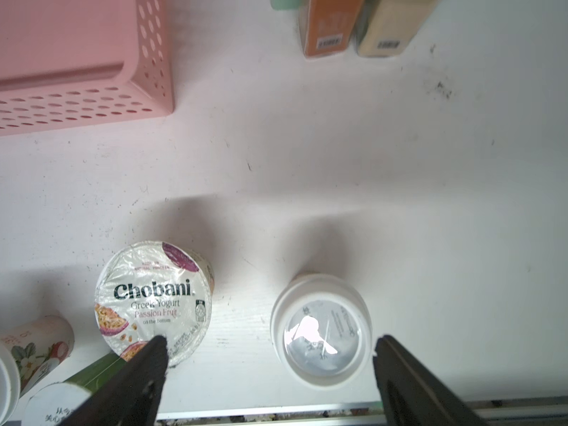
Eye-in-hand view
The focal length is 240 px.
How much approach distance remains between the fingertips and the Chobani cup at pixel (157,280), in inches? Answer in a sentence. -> Depth-wise, along the approach, the Chobani cup at pixel (157,280) lies in front of the fingers by 3 inches.
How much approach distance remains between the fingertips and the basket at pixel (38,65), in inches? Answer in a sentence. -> Depth-wise, along the approach, the basket at pixel (38,65) lies in front of the fingers by 9 inches.
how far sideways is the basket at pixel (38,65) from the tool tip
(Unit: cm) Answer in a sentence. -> Centering the tool tip on the basket at pixel (38,65) calls for a sideways translation of 24 centimeters left.
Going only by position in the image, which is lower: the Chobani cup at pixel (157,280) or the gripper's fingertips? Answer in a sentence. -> The gripper's fingertips are lower in the image.
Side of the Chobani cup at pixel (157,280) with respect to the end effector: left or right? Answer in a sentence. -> To center on the Chobani cup at pixel (157,280), the arm must translate left.
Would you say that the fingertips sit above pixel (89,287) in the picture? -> No.
